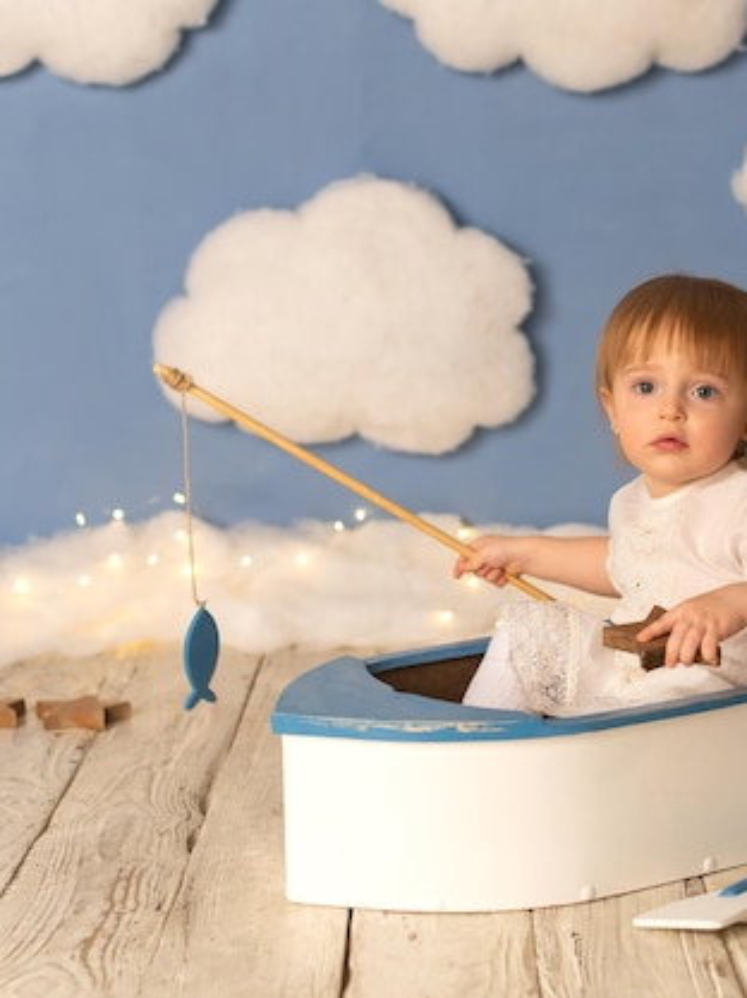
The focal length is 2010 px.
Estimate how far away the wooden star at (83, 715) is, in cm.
202.7
